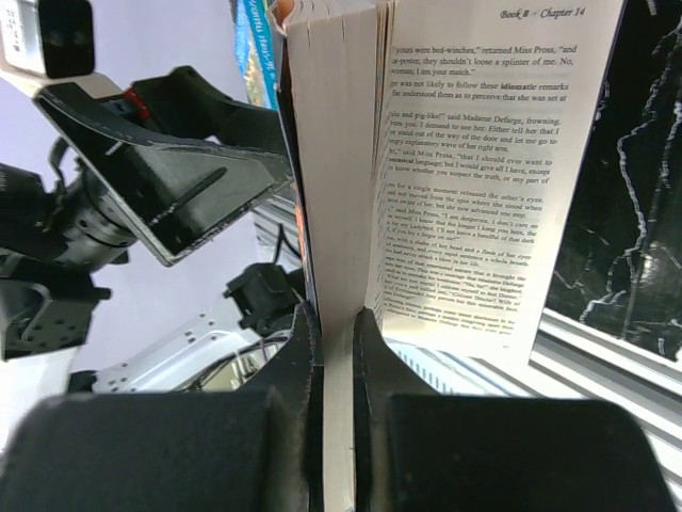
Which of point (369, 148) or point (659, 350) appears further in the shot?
point (659, 350)

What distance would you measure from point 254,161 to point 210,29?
60.5 cm

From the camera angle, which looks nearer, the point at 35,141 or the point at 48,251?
the point at 48,251

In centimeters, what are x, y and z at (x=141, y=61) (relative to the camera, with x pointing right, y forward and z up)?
(-31.6, 64.0, 30.9)

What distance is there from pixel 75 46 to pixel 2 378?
0.869ft

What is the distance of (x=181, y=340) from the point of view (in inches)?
19.59

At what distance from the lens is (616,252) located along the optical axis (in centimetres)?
26.4

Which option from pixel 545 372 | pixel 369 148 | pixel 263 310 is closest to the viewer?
pixel 369 148

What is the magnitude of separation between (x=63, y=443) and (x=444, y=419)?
0.030m

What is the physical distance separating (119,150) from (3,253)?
0.129m

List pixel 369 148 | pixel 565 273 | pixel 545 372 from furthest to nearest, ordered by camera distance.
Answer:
pixel 545 372, pixel 565 273, pixel 369 148

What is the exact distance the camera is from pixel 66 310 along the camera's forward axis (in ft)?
0.994

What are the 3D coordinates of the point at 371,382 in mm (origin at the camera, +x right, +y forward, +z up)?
(5, 82, -24)

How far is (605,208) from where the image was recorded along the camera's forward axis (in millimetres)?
260

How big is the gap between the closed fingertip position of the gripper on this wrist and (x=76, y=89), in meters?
0.178

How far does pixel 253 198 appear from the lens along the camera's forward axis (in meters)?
0.213

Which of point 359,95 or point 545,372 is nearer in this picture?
point 359,95

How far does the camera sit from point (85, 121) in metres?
0.191

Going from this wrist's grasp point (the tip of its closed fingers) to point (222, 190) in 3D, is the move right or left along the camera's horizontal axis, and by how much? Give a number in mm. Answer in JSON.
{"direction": "left", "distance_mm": 61}

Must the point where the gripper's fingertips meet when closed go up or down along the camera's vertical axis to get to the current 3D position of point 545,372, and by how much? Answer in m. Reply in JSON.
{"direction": "down", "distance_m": 0.074}

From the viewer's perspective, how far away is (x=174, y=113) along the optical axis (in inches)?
10.93

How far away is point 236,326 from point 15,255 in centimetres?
25.4

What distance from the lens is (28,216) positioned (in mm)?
253

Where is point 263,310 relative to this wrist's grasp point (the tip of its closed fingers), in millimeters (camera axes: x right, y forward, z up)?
(-95, 348, -40)

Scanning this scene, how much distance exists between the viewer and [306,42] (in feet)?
0.331

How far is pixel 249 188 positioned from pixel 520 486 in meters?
0.198

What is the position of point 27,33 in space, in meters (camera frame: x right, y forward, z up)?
(-0.167, 0.217, 0.119)
